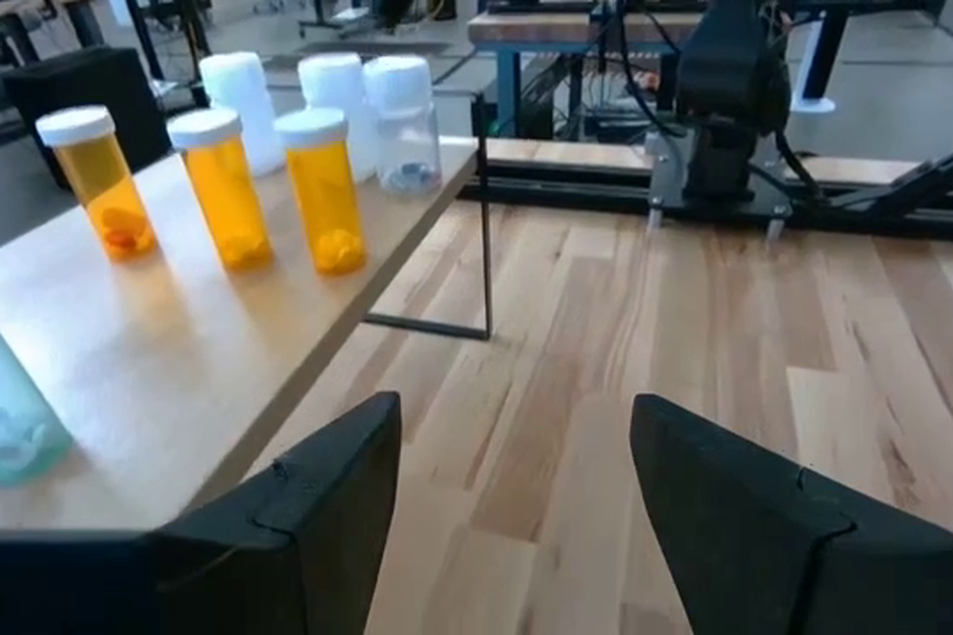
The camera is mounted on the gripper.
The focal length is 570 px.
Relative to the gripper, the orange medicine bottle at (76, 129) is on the left.
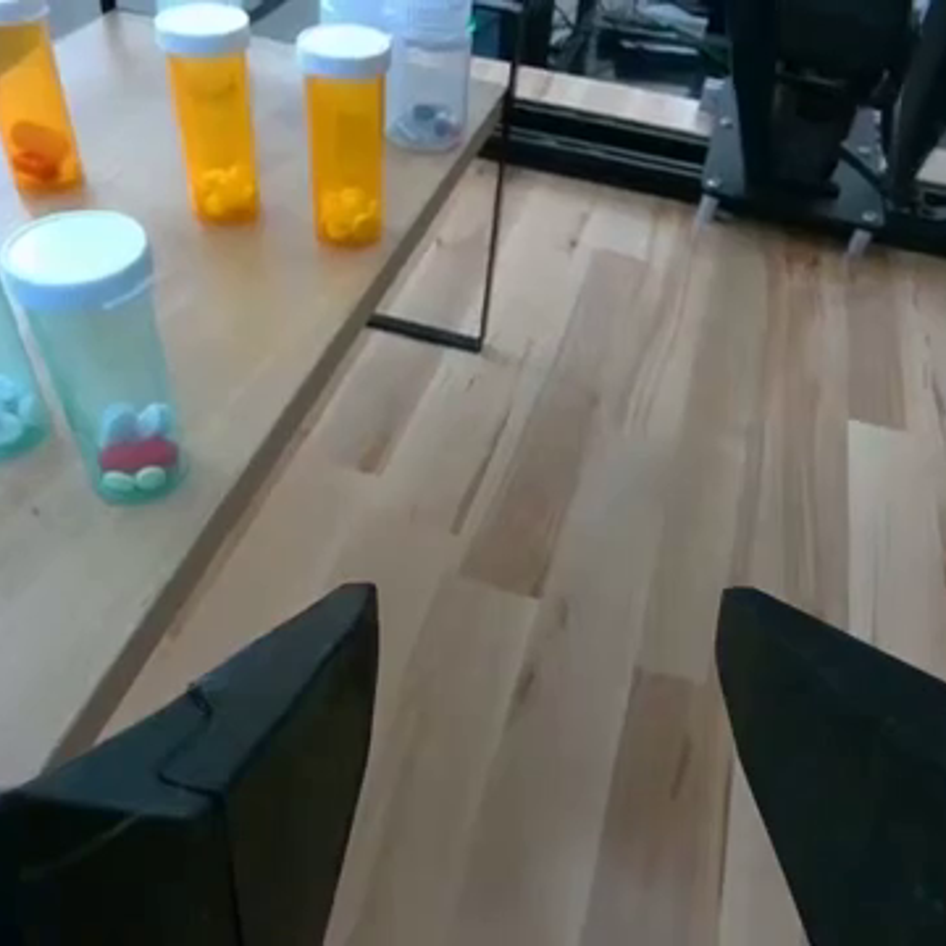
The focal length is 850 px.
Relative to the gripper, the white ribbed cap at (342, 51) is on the left.
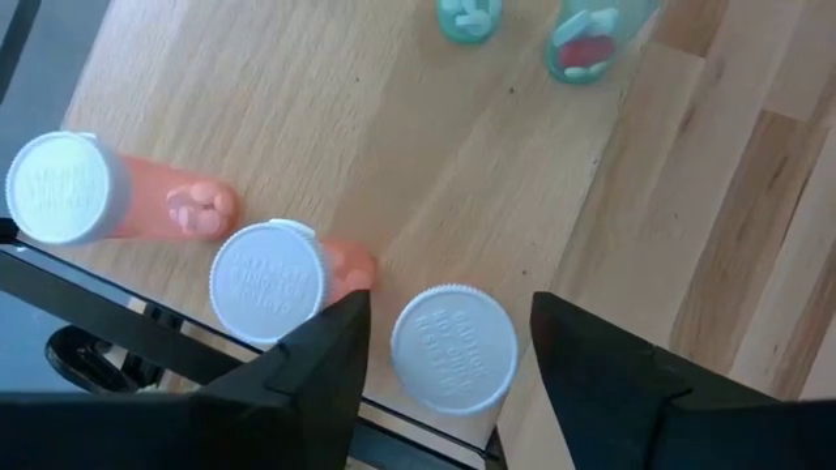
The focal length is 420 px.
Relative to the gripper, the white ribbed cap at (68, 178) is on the left.
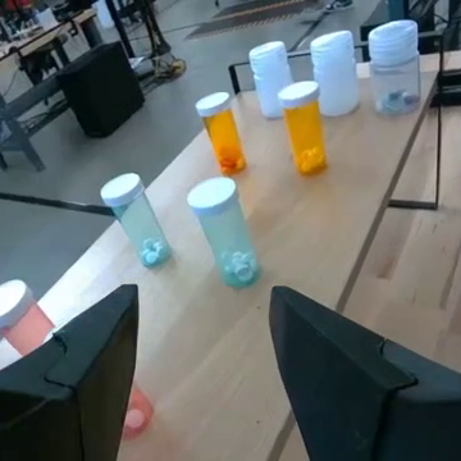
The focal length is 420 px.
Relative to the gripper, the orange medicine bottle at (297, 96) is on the right.
